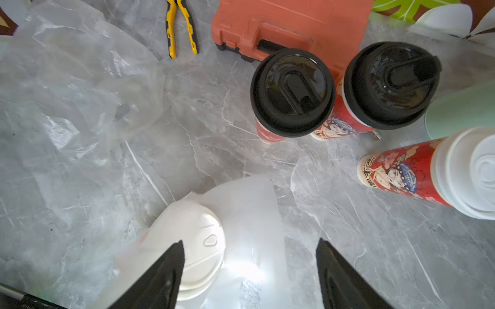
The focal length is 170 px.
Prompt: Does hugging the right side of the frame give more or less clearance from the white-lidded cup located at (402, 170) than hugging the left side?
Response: less

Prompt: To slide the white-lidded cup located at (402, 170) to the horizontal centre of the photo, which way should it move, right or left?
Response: left

